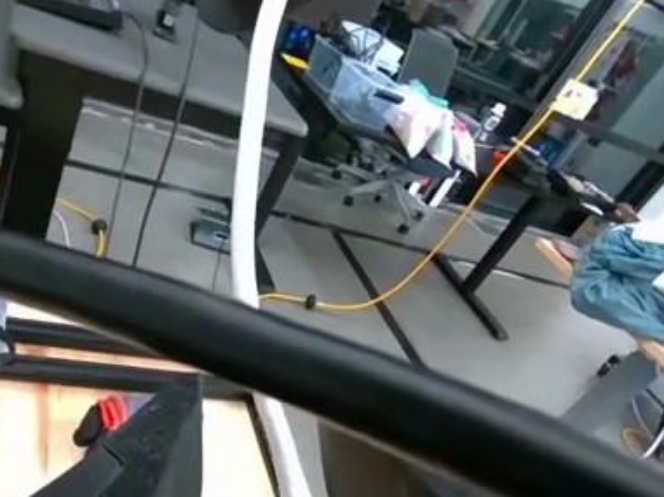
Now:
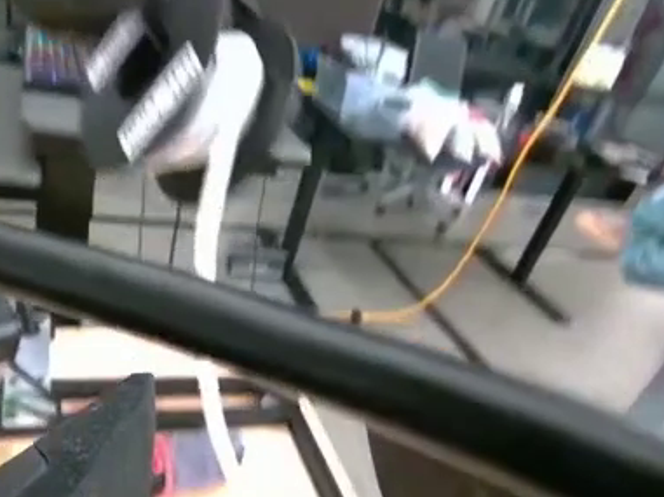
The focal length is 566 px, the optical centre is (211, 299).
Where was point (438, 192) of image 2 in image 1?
[405, 194]
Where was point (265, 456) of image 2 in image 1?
[223, 426]
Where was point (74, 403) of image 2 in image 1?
[28, 346]
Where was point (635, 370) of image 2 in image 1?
[558, 392]
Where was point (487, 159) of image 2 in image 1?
[459, 169]
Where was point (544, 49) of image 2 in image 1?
[528, 73]
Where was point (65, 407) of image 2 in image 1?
[19, 348]
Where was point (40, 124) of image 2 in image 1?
[31, 41]
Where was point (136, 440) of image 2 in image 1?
on the gripper
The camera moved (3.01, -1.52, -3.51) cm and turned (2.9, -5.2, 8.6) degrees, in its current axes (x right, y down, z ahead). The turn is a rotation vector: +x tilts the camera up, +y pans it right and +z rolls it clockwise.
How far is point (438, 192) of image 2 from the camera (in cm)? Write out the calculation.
In image 1: (405, 194)
Lens distortion: small
With the camera's turn undone = (405, 194) rotated by (-2.9, 5.2, -8.6) degrees = (446, 188)
Disparity in x = 446 - 438 = 8 px, too small to triangulate
Estimated depth: about 362.8 cm
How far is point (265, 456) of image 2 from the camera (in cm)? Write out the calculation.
In image 1: (223, 426)
Lens distortion: small
With the camera's turn undone = (223, 426) rotated by (-2.9, 5.2, -8.6) degrees = (296, 450)
Disparity in x = 296 - 265 = 31 px
Pixels from centre = 296 - 211 = 85 px
Depth = (focal length * move right - pixels from centre * move ahead) / disparity = (566 * 3.01 - 85 * (-3.51)) / 31 = (1703.66 - (-298.35)) / 31 = 2002.01 / 31 = 64.6 cm
